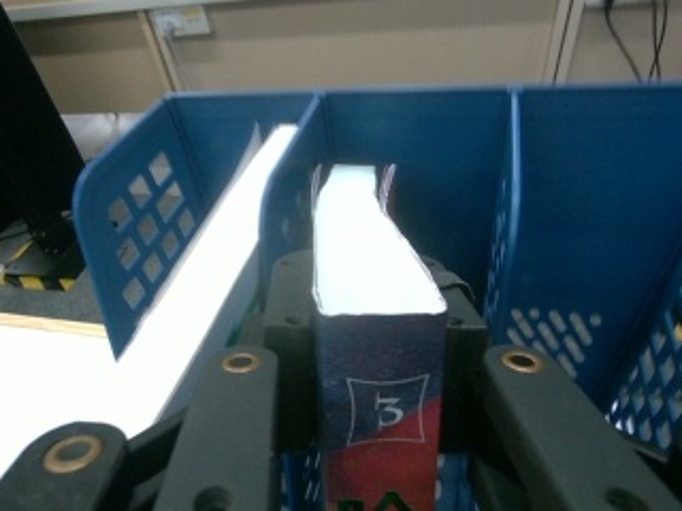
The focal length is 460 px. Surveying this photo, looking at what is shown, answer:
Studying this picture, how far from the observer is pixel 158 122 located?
22.3 cm

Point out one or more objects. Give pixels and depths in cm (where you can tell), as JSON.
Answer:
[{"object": "thick book", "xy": [378, 288]}, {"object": "blue file rack", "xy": [595, 182], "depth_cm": 21.2}]

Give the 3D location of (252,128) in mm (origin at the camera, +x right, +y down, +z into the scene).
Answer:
(-44, -63, 228)

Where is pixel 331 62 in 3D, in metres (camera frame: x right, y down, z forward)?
(-0.030, -0.577, 1.386)

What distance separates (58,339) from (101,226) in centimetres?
36.8

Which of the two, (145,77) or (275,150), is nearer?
(275,150)

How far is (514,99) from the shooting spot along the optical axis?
0.605 feet

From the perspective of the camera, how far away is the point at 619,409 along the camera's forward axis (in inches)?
10.99

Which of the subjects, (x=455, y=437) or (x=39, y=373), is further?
(x=39, y=373)

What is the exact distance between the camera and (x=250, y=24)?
133.9cm

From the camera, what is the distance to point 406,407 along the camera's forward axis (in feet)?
0.241

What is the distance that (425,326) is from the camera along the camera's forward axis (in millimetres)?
70

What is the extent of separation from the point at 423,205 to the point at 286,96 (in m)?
0.086

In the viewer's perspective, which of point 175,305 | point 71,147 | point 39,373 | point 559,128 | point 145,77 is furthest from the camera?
point 145,77

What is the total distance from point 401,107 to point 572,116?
0.226 feet

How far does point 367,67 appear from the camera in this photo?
1.378 metres

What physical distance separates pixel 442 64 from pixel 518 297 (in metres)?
1.219

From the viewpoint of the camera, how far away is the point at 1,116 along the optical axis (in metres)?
1.267
